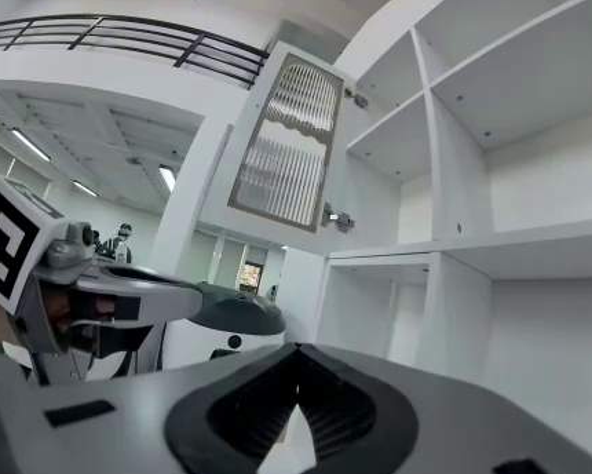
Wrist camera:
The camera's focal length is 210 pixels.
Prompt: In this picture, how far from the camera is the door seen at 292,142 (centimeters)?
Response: Estimated at 50.0 cm.

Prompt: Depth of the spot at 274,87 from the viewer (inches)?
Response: Somewhere near 19.8 in.

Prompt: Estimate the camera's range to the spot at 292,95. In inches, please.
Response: 20.6 in from the camera.

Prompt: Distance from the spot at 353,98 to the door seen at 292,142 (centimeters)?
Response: About 31.6 cm.

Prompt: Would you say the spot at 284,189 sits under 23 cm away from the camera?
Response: no

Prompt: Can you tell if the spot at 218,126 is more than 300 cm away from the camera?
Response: no

